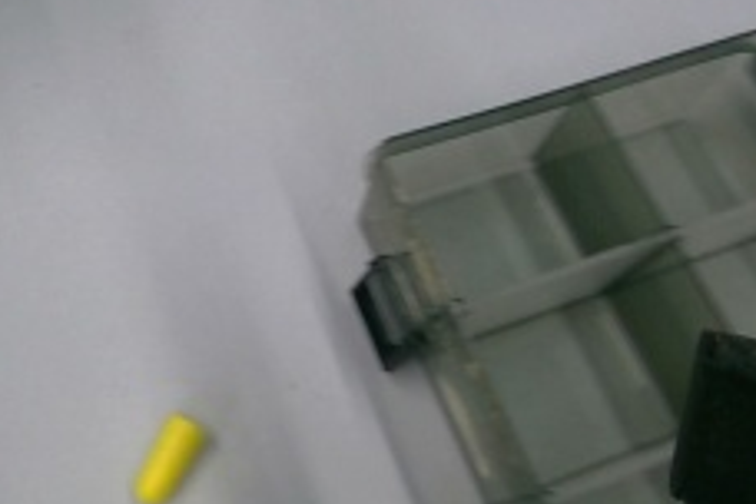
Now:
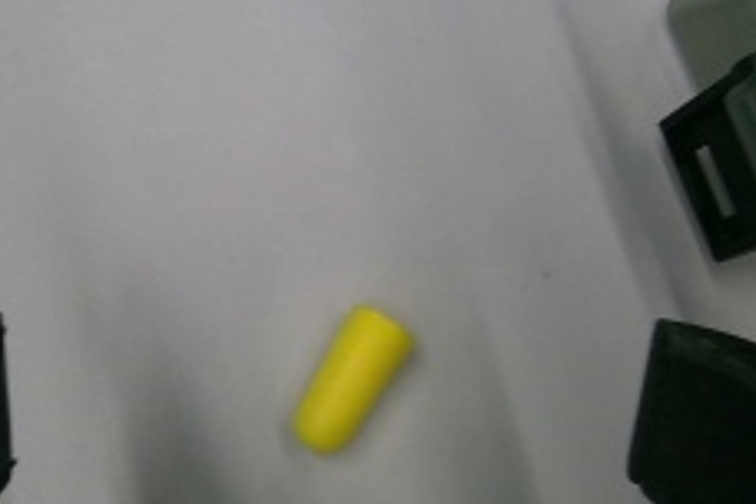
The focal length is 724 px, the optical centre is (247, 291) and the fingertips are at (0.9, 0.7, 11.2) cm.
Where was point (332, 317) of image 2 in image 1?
[156, 420]
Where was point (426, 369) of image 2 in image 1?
[219, 452]
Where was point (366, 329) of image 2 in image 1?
[177, 428]
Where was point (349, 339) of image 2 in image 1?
[166, 434]
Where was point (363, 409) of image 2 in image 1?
[177, 478]
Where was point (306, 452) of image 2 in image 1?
out of view
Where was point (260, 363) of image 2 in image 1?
[110, 451]
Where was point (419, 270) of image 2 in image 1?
[212, 388]
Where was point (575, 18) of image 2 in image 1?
[305, 222]
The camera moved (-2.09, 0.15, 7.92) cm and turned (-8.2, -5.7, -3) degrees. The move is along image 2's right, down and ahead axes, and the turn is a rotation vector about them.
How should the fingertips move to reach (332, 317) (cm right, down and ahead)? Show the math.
Match in image 1: (156, 420)
Lens distortion: small
Corrected for the turn = (156, 420) rotated by (8.2, 5.7, 3) degrees = (226, 311)
Parallax in x = 226 - 332 = -106 px
Pixels from centre = 226 - 247 = -21 px
Depth = (focal length * move right - pixels from centre * move ahead) / parallax = (724 * (-2.09) - (-21) * 7.92) / (-106) = (-1513.16 - (-166.32)) / (-106) = -1346.84 / (-106) = 12.7 cm
Right of the camera = (x - centre x) * depth / focal length = (332 - 247) * 12.7 / 724 = 1.5 cm
Down from the camera = (y - centre y) * depth / focal length = (317 - 291) * 12.7 / 724 = 0.5 cm
From the fingertips = (right, down, depth) - fingertips = (1.5, 0.5, 12.7) - (0.9, 0.7, 11.2) = (0.6, -0.2, 1.5) cm
Is that point where the fingertips would close? maybe
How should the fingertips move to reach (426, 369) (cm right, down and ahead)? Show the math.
Match in image 1: (219, 452)
Lens distortion: small
Corrected for the turn = (219, 452) rotated by (8.2, 5.7, 3) degrees = (285, 346)
Parallax in x = 285 - 426 = -141 px
Pixels from centre = 285 - 247 = 38 px
Depth = (focal length * move right - pixels from centre * move ahead) / parallax = (724 * (-2.09) - 38 * 7.92) / (-141) = (-1513.16 - 300.96) / (-141) = -1814.12 / (-141) = 12.9 cm
Right of the camera = (x - centre x) * depth / focal length = (426 - 247) * 12.9 / 724 = 3.2 cm
Down from the camera = (y - centre y) * depth / focal length = (369 - 291) * 12.9 / 724 = 1.4 cm
From the fingertips = (right, down, depth) - fingertips = (3.2, 1.4, 12.9) - (0.9, 0.7, 11.2) = (2.3, 0.7, 1.7) cm
Is that point where the fingertips would close? maybe
